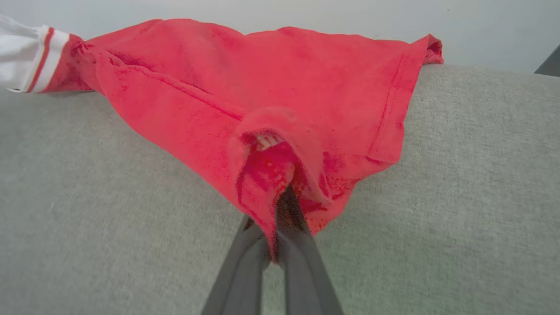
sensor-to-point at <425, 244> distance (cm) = 13.1
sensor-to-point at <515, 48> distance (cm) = 35.5
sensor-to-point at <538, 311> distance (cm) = 10.8
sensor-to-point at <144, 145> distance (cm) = 20.5
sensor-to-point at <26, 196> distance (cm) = 21.2
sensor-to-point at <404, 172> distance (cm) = 15.1
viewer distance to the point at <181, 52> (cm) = 22.2
